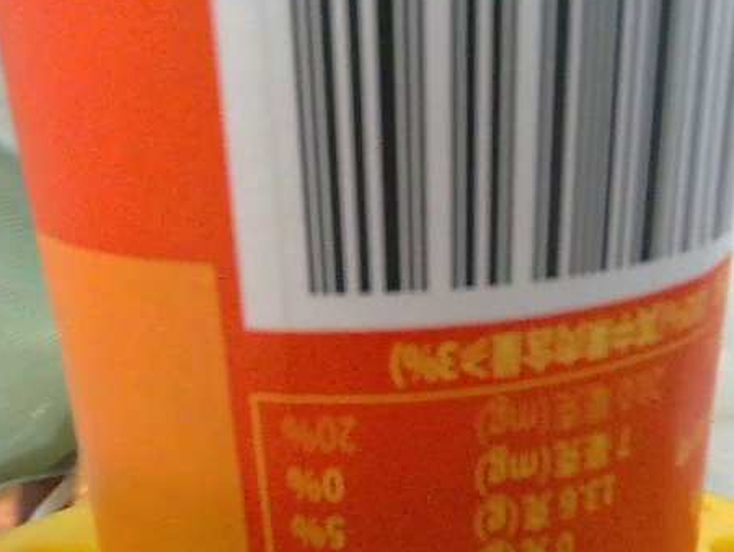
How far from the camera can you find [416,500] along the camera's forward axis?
48 millimetres

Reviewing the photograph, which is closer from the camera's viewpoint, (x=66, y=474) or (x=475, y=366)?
(x=475, y=366)

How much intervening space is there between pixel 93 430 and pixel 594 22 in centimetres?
5.2

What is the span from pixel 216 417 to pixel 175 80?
0.081 ft

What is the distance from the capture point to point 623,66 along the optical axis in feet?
0.147

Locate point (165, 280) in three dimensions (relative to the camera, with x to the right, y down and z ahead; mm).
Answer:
(-15, 0, 48)

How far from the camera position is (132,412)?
52 mm

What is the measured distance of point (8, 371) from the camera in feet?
1.166

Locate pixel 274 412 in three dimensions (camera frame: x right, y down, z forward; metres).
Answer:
(-0.007, 0.010, 0.048)

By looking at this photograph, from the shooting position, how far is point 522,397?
0.153 feet

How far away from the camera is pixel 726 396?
0.934 ft

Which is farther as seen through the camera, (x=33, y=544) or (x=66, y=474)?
(x=66, y=474)

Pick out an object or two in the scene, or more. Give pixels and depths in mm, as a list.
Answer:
- orange bottle (418,414): 46 mm

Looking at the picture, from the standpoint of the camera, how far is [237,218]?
4.5 cm

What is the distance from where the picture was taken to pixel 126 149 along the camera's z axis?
0.046 meters

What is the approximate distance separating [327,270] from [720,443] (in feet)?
0.969

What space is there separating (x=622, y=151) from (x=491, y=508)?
28 mm
